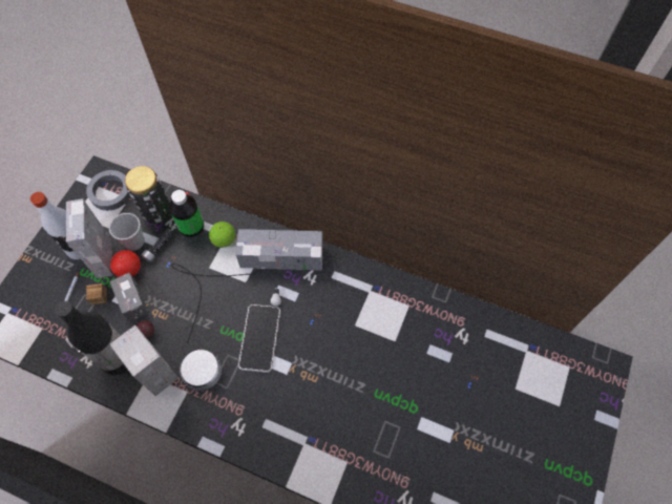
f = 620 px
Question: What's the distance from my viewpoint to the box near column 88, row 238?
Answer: I'd say 1.32 m.

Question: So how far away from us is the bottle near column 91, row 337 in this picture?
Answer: Roughly 1.18 m from the viewpoint.

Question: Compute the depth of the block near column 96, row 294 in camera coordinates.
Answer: About 1.40 m from the camera.

